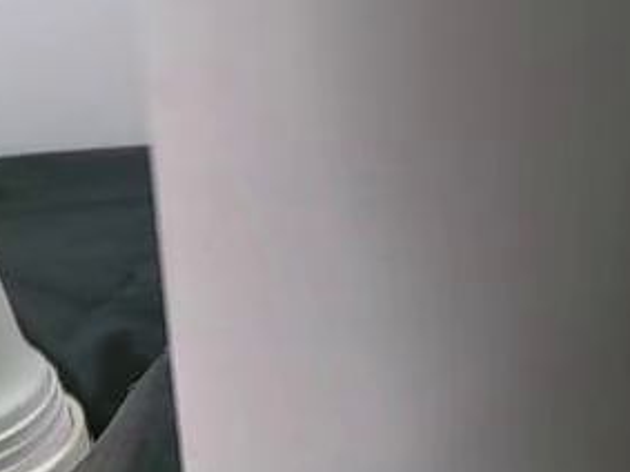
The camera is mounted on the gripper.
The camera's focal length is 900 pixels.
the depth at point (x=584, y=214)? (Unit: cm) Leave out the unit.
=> 4.4
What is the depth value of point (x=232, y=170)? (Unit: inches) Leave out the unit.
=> 2.1
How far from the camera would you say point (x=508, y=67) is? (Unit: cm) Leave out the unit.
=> 4.3
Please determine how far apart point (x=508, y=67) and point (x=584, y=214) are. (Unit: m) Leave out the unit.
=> 0.008
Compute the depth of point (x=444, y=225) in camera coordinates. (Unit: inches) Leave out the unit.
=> 1.8
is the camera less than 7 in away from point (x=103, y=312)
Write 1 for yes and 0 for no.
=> 0
